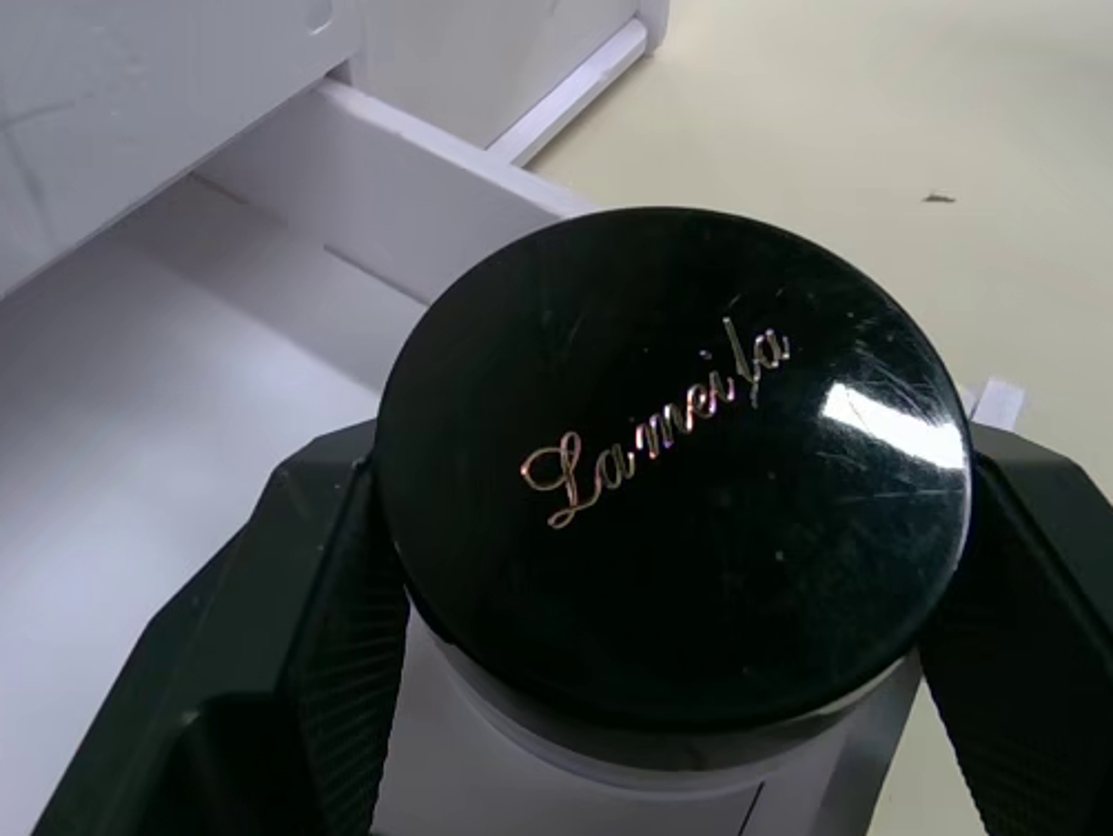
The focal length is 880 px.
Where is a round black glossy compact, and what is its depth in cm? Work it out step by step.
Pixel: (672, 446)
Endpoints: (436, 633), (916, 326)
Span in pixels = sqrt((916 - 436)**2 + (633 - 326)**2) = 570 px
Real span ~ 4.8 cm
Distance from the camera = focal length * real span / span in pixels = 880 * 4.8 / 570 = 7.4 cm
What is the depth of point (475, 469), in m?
0.07
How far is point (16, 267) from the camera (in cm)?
9.8
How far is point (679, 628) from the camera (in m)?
0.07
